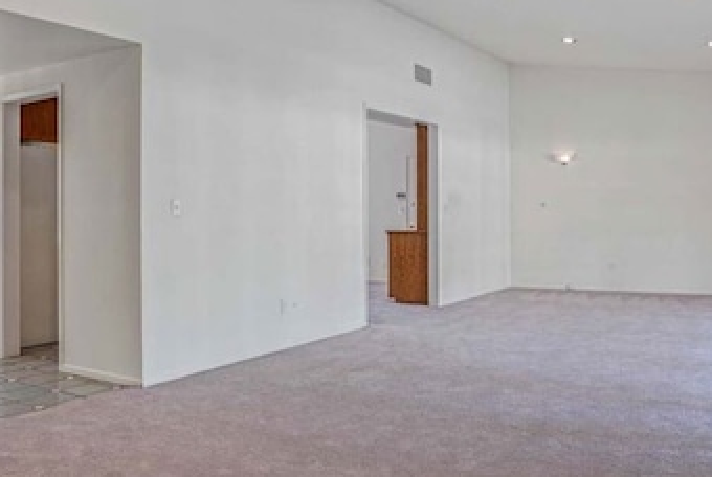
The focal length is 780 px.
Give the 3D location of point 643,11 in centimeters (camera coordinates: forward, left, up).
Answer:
(697, -267, 211)

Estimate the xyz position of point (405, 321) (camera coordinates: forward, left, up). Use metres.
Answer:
(7.85, -0.50, -0.81)

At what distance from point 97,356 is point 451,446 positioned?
270cm

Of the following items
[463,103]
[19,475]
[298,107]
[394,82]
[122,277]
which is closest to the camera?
[19,475]

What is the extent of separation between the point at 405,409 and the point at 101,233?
2365 mm

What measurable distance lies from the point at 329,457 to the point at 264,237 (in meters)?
2.68

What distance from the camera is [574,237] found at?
10.6m

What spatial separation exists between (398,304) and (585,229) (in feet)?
10.2

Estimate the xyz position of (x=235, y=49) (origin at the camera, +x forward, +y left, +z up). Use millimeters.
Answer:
(5773, 894, 1417)

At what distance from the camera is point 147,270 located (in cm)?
512

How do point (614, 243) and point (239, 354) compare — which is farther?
point (614, 243)

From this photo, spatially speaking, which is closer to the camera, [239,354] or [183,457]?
[183,457]

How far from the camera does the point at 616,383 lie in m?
5.11

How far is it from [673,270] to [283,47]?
647 cm

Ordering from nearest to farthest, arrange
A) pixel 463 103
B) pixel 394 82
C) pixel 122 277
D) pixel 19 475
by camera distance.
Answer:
pixel 19 475 < pixel 122 277 < pixel 394 82 < pixel 463 103

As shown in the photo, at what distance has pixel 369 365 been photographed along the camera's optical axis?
576 cm

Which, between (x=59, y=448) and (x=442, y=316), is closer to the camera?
(x=59, y=448)

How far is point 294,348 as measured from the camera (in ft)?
21.0

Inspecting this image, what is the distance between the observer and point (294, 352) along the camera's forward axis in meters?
6.23

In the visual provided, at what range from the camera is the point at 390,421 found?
4297mm

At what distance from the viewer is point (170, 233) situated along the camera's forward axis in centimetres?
527

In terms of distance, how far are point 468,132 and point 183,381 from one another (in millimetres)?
5429

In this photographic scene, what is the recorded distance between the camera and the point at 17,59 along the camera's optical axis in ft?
18.1
